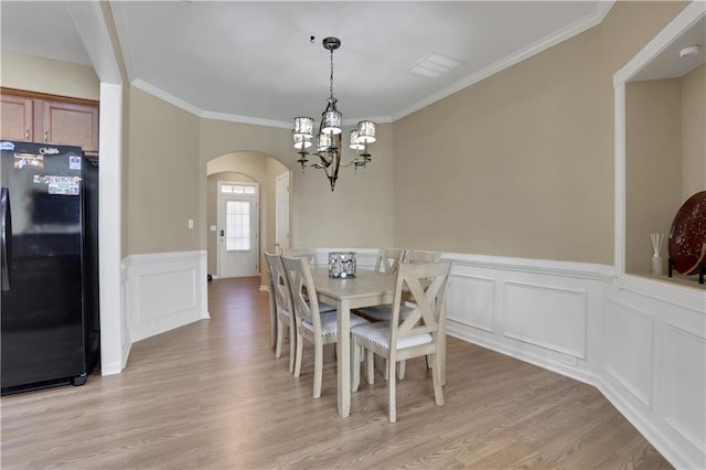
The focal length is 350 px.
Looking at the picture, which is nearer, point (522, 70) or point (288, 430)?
point (288, 430)

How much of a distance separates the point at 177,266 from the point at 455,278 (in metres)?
3.27

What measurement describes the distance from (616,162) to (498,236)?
1.19 m

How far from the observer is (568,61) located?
9.11ft

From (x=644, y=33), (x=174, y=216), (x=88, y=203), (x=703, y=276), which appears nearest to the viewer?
(x=703, y=276)

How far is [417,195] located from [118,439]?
3.69m

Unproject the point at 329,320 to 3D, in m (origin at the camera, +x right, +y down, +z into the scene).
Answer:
(-0.18, 0.65, 2.65)

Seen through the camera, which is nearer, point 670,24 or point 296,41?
point 670,24

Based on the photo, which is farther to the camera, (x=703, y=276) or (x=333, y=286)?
(x=333, y=286)

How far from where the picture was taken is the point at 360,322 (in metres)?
2.57

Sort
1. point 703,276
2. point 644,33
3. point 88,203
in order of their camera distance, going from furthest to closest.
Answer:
1. point 88,203
2. point 644,33
3. point 703,276

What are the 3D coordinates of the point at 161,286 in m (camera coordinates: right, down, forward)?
(-2.16, 0.58, 3.93)

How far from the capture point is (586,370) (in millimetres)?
2645

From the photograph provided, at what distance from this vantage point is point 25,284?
238 cm

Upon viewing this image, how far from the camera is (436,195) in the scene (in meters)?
4.15

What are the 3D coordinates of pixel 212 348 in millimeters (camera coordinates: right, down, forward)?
(-1389, 1117, 3432)

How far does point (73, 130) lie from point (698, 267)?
4.59m

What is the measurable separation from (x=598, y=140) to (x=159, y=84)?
4152mm

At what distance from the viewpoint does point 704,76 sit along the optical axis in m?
2.05

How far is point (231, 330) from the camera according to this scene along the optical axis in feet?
13.2

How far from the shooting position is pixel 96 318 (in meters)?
2.95

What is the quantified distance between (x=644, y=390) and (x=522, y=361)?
1093 mm

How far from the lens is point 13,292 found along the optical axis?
2344 millimetres
